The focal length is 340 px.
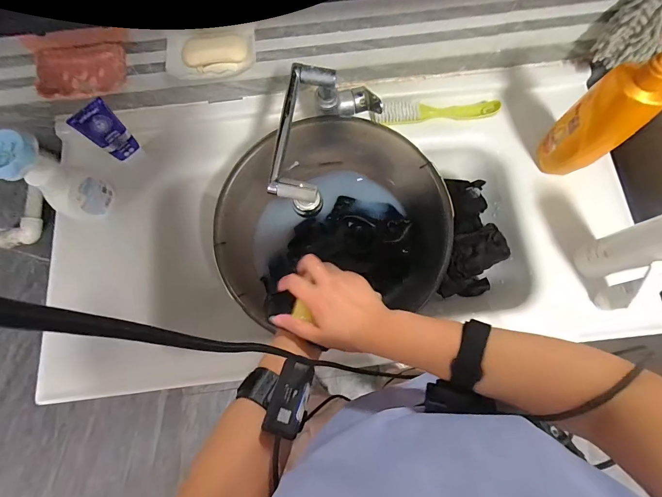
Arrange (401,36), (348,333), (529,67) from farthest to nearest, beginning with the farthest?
(529,67) > (401,36) > (348,333)

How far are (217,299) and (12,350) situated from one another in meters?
0.422

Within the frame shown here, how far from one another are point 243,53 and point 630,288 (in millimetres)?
671

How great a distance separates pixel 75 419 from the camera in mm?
810

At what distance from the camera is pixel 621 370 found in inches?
11.24

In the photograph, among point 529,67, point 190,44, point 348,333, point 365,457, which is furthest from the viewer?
point 529,67

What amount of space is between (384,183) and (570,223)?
0.335 m

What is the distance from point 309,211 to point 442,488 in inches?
14.83

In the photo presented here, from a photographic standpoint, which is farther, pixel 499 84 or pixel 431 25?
pixel 499 84

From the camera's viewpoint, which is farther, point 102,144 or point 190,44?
point 102,144

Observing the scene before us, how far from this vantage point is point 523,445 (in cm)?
24.6

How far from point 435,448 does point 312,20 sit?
567 mm

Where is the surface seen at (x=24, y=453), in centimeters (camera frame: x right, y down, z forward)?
(-61.3, 40.8, 67.7)

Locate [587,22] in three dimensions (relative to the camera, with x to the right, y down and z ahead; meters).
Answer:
(0.419, -0.369, 0.552)

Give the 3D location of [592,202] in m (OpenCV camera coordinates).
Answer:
(0.500, -0.088, 0.646)

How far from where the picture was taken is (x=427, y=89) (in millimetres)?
639

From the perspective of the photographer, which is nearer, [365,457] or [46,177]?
[365,457]

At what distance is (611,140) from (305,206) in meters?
0.457

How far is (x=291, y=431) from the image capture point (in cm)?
30.4

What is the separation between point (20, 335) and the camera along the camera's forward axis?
68.7 centimetres

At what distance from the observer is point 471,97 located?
25.56 inches

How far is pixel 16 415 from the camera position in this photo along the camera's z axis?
67.8 cm

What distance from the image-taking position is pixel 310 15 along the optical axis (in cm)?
50.2
